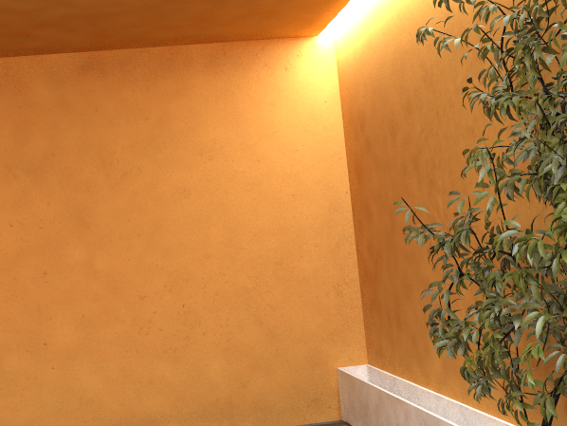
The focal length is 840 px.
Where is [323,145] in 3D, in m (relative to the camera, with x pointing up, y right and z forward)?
(0.53, 0.31, 6.65)

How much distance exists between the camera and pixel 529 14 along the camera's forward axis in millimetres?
3234

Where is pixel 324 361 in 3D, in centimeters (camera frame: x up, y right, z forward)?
(-115, 31, 656)

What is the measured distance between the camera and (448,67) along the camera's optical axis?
182 inches

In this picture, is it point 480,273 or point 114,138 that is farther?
point 114,138

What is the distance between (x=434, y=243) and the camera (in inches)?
199

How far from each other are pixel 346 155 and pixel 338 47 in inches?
33.0

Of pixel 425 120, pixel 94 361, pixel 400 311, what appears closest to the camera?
pixel 425 120

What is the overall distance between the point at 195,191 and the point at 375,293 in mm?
1556

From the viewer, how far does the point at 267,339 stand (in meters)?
6.48

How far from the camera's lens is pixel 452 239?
3725 millimetres

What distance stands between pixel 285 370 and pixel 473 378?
2.98 meters

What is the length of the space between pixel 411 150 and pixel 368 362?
205 centimetres

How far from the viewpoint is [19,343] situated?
240 inches

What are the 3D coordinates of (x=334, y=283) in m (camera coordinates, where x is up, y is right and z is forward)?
(-0.55, 0.39, 6.61)

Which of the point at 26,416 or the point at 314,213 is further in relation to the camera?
the point at 314,213

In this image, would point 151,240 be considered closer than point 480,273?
No

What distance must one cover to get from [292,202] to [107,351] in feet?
5.96

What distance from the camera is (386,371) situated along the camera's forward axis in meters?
6.19

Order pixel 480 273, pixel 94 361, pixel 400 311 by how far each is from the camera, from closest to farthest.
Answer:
pixel 480 273 → pixel 400 311 → pixel 94 361

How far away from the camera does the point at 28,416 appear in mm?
6089

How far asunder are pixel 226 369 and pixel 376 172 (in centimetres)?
188

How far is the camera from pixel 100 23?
560cm
